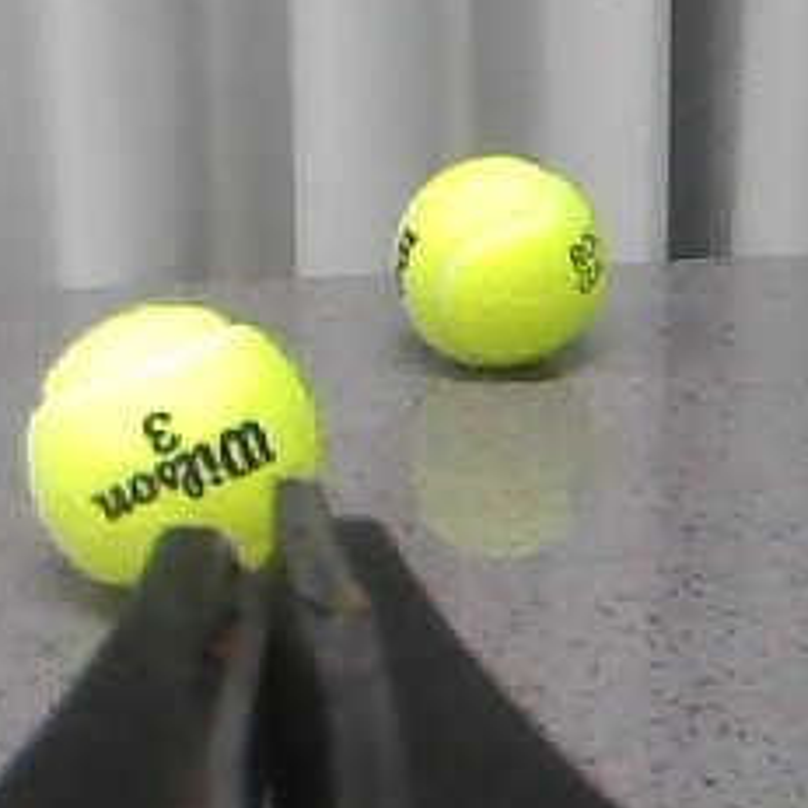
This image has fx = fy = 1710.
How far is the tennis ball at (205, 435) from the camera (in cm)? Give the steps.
True size ≈ 6.8 cm
Edges: (24, 463), (318, 419)
Size in the image = √((318 − 24)² + (463 − 419)²) = 297 px
Distance = focal length × true size / size in the image = 1710 × 6.8 / 297 = 39.2 cm
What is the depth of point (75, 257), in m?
0.680
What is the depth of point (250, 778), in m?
0.100
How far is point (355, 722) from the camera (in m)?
0.090
